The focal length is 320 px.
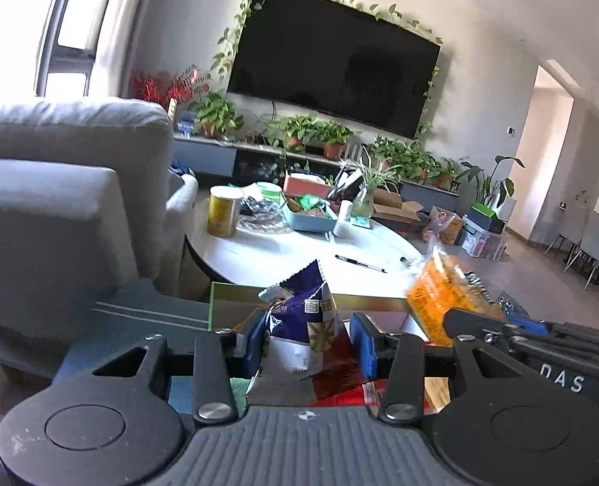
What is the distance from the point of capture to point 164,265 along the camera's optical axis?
599 mm

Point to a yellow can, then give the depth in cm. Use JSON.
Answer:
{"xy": [224, 212], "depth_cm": 77.2}

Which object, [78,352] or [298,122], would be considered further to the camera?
[298,122]

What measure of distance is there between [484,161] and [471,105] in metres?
0.586

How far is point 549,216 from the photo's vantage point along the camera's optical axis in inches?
126.93

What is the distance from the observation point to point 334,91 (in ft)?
7.064

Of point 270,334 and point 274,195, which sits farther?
point 274,195

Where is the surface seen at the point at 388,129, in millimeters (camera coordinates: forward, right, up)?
(2373, 712, 909)

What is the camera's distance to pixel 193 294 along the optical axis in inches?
28.94

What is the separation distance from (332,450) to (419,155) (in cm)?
265.2

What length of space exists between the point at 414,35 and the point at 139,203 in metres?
2.543

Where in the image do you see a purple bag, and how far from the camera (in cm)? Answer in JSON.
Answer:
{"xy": [307, 321], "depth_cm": 12.9}

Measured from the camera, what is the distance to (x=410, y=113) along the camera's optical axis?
234.1cm

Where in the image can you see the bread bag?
[443, 296]

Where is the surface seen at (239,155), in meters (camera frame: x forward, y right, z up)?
(2.096, -0.411, 0.596)

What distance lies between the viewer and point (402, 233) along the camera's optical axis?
2.220 meters

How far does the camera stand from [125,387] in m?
0.064

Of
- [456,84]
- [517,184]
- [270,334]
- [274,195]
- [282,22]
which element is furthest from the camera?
[517,184]

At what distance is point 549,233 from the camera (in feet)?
10.976

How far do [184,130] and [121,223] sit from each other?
1894mm
